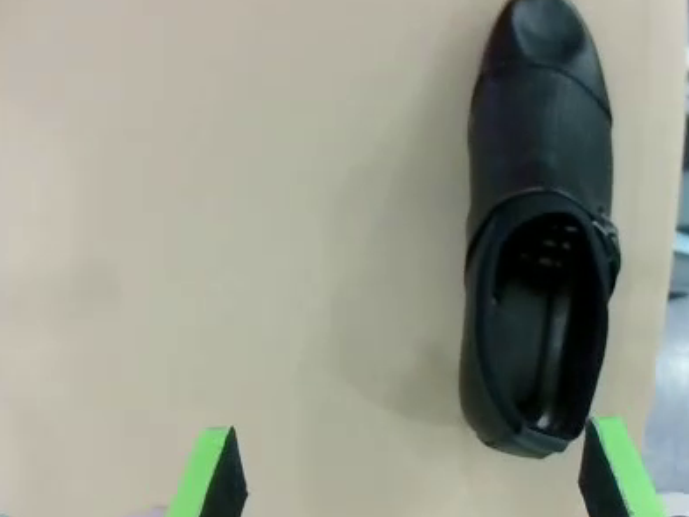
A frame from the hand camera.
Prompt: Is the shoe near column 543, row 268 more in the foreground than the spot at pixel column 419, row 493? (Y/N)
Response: Y

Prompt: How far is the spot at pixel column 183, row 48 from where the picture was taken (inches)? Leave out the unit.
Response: 15.8

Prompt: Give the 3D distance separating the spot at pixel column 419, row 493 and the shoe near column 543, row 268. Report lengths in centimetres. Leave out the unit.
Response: 16.2

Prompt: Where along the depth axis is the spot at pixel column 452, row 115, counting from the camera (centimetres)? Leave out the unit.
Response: 38.4

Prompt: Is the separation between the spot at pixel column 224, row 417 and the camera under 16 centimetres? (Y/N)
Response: N

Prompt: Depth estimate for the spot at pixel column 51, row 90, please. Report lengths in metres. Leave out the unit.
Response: 0.407

